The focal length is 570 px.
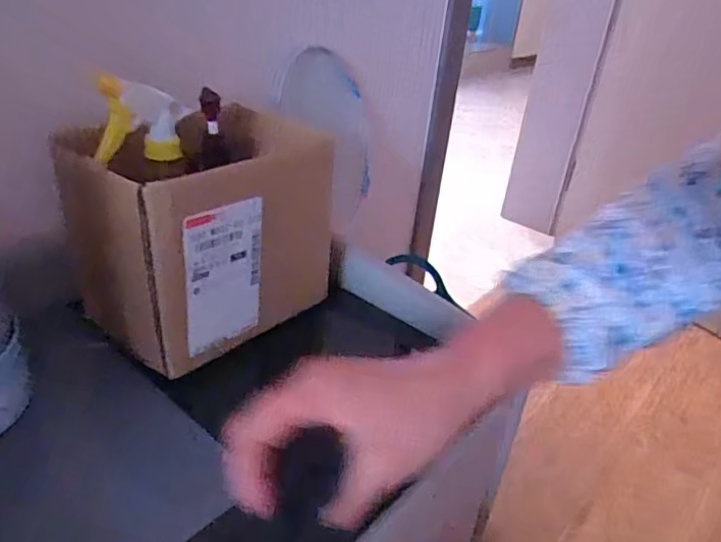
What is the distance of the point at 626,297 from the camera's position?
332mm

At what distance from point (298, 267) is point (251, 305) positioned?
79mm

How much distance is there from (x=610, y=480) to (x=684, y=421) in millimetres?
244

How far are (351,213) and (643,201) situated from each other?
0.828 m

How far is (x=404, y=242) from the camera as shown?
4.022 ft

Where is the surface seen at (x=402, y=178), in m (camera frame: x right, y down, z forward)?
(0.084, -0.183, 1.126)

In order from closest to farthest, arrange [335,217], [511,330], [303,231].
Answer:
[511,330], [303,231], [335,217]

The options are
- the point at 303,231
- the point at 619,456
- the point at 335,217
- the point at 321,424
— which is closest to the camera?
the point at 321,424

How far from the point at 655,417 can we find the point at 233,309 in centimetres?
92.5

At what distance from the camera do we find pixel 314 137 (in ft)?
1.780

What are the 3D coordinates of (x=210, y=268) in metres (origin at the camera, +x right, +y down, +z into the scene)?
(-0.121, -0.002, 0.456)

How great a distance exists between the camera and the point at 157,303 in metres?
0.440

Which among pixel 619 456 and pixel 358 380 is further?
pixel 619 456

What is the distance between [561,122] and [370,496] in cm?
165.2

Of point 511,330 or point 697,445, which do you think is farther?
point 697,445

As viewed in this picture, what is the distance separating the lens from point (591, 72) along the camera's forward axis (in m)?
1.555

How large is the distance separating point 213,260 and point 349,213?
2.350 feet

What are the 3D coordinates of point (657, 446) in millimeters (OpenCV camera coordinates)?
(541, 320, 1033)

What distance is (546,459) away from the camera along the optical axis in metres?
0.988

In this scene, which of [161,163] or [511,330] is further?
[161,163]

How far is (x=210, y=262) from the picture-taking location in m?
0.452

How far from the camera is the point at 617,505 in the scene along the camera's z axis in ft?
3.048

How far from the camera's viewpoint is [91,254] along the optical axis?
504mm
